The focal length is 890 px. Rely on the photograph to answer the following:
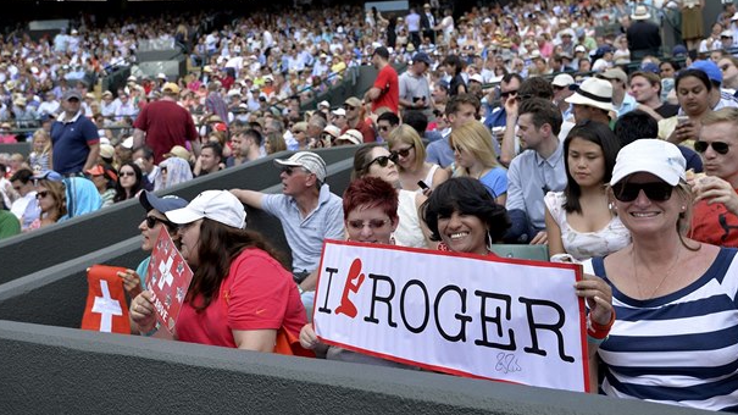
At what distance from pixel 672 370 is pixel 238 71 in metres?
24.7

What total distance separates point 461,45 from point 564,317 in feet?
61.1

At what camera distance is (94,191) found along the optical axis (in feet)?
28.0

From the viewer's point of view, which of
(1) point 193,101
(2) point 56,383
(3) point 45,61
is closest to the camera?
(2) point 56,383

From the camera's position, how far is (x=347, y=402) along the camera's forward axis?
2653 millimetres

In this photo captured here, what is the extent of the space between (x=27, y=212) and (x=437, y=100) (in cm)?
531

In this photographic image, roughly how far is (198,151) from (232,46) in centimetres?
1901

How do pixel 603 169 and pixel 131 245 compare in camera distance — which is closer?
pixel 603 169

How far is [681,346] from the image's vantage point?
272 cm

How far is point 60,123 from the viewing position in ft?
33.2

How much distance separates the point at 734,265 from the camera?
9.03ft

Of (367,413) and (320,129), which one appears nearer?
(367,413)

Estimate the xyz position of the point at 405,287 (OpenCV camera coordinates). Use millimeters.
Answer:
(135, 295, 3273)

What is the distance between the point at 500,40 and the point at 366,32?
31.9ft

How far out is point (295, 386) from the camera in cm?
278

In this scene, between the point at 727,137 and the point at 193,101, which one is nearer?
the point at 727,137

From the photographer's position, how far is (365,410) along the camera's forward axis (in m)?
2.60

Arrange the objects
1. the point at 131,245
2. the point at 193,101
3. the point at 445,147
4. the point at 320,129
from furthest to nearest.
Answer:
the point at 193,101 > the point at 320,129 > the point at 445,147 > the point at 131,245

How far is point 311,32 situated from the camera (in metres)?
31.1

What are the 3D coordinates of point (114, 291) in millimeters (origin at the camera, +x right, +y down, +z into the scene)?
(-1414, 463, 4912)

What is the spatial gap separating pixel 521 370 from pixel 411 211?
2866mm

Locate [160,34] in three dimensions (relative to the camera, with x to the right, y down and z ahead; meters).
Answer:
(-8.48, -7.02, 36.04)

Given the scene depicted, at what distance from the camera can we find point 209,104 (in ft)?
55.2
